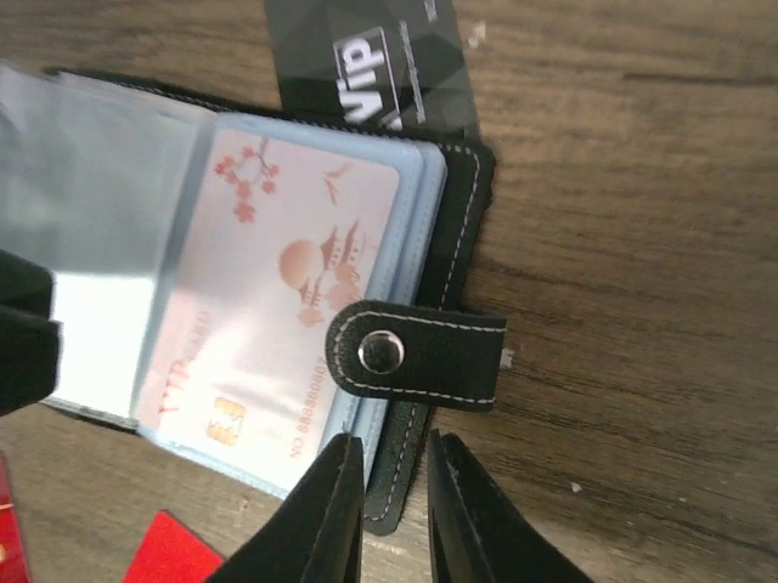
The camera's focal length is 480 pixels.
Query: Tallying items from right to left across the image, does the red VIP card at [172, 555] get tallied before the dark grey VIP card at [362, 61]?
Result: no
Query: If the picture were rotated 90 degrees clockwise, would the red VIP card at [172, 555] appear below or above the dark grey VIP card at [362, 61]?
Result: above
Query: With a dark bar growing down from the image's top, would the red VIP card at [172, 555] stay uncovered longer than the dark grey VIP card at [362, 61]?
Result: yes
